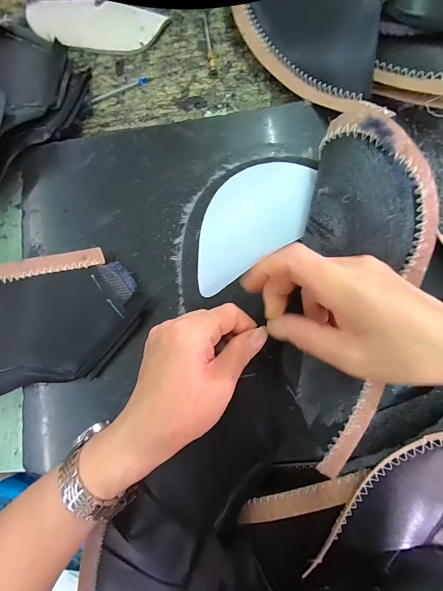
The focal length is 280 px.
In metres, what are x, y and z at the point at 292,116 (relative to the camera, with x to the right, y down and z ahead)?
(0.065, -0.163, 0.253)

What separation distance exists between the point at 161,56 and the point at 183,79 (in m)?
0.04

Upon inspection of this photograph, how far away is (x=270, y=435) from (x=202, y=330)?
0.11m

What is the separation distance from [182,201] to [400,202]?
170 millimetres

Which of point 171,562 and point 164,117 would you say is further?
point 164,117

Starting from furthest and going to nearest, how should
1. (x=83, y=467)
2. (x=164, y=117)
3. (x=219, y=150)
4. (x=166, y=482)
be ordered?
(x=164, y=117) > (x=219, y=150) > (x=166, y=482) > (x=83, y=467)

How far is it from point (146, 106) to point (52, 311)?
23.7 centimetres

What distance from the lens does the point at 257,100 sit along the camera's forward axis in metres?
0.29

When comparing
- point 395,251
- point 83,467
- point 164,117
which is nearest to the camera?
point 83,467

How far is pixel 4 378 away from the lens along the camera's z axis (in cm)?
23.5

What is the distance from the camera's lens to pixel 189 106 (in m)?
0.30

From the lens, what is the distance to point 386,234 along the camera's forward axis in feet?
0.62

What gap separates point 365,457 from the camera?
209 millimetres

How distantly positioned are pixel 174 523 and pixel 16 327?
0.679 ft

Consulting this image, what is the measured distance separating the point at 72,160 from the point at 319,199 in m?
0.23

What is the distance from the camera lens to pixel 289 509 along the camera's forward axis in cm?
21.1

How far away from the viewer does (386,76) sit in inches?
9.01

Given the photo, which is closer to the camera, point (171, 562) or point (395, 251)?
point (395, 251)

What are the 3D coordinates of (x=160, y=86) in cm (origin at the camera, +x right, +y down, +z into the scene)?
(-6.6, -22.6, 30.1)

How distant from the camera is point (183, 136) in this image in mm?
260

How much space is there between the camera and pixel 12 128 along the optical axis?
0.26 metres

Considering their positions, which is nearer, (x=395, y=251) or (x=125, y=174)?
(x=395, y=251)

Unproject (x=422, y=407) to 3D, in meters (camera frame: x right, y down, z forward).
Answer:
(0.156, 0.086, 0.215)
